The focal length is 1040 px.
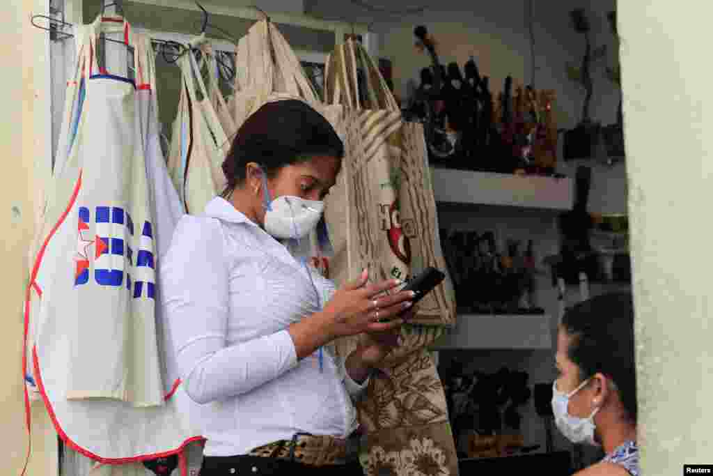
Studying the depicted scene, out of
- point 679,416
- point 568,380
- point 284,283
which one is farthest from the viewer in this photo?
point 284,283

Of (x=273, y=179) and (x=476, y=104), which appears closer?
(x=273, y=179)

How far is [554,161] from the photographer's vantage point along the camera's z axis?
4570 mm

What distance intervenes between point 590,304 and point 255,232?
754mm

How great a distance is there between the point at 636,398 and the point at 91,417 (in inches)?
62.1

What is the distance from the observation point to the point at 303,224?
228 centimetres

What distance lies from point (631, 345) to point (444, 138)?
8.15 ft

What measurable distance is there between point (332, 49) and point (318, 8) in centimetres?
82

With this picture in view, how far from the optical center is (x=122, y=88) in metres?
2.84

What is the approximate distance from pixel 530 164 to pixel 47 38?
2228mm

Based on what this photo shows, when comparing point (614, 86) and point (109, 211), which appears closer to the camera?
point (109, 211)

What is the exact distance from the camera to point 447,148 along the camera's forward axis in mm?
4152

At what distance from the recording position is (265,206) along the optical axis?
227cm

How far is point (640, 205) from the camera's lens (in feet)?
4.79

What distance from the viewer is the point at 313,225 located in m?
2.31

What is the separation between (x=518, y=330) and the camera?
171 inches

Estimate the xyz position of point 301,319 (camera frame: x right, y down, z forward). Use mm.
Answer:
(-115, 171, 2189)

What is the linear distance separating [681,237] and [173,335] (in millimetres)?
1066

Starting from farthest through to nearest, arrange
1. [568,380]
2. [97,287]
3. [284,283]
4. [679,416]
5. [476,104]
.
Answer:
[476,104], [97,287], [284,283], [568,380], [679,416]

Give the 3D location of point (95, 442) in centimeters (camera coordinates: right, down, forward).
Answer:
(-67, 53, 270)

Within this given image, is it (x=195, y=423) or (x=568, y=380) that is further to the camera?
(x=195, y=423)

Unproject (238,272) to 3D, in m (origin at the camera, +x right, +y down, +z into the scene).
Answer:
(-0.24, 0.07, 2.15)

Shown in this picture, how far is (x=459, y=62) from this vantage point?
4.71m
